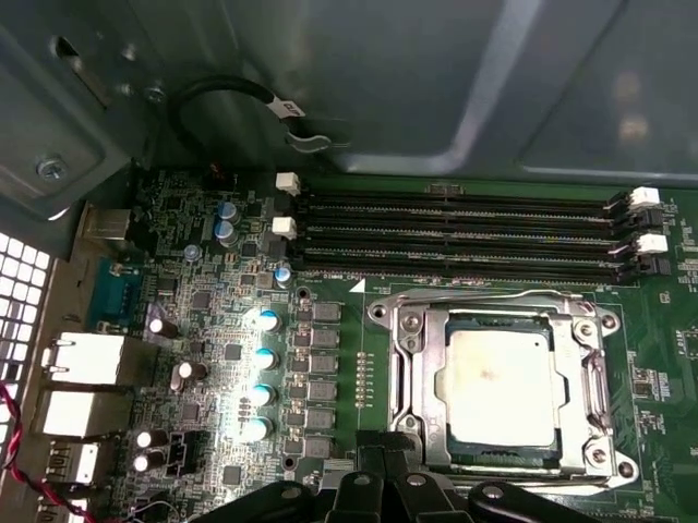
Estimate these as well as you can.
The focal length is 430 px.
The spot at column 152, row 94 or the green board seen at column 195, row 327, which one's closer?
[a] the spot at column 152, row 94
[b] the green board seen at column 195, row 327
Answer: a
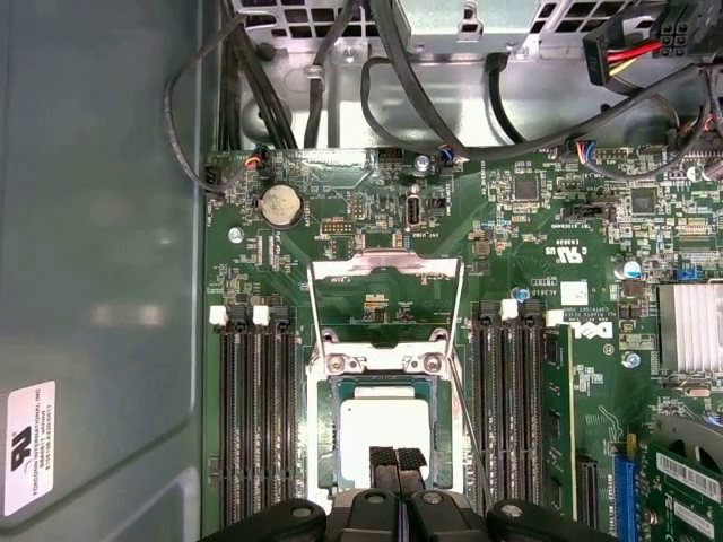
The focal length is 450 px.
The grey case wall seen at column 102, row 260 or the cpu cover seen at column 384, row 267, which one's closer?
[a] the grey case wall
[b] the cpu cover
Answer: a
